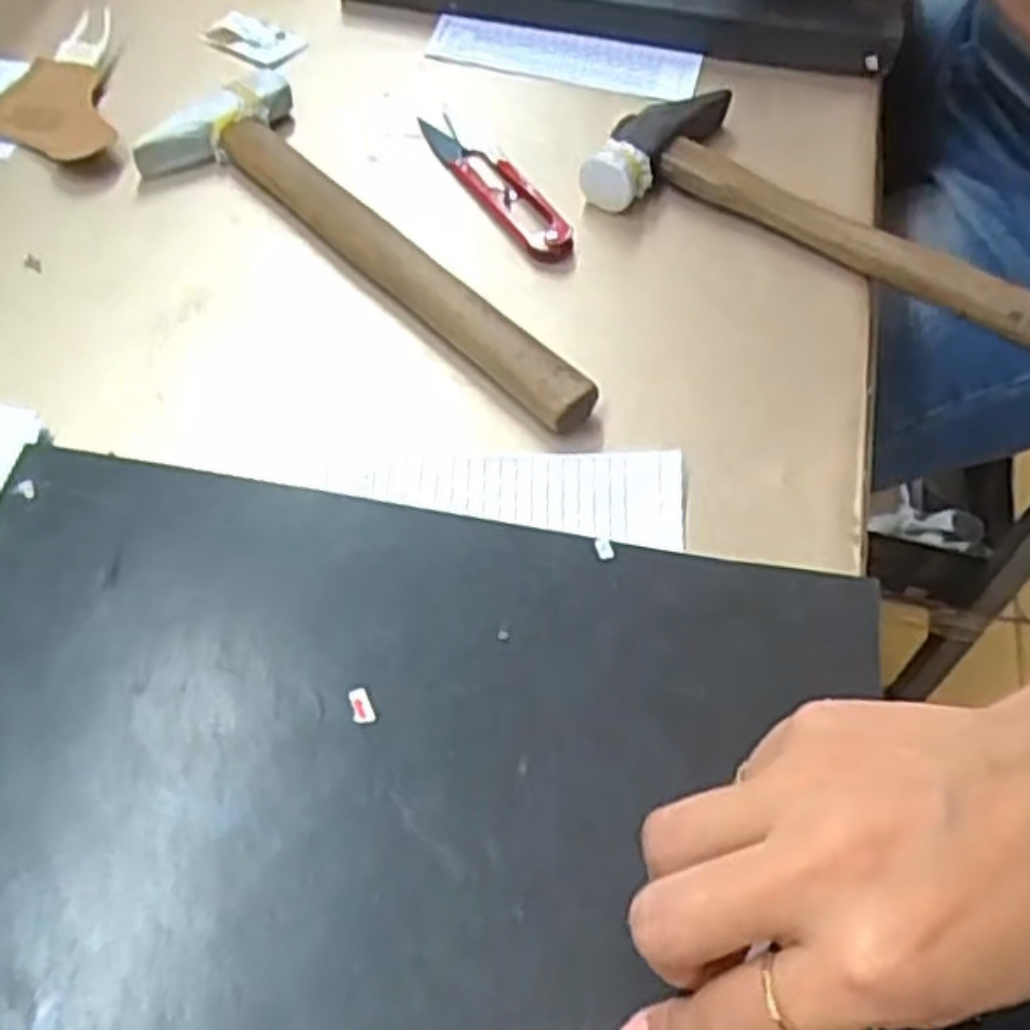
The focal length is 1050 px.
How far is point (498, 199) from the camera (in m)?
0.492
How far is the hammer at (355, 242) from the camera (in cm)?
45.4
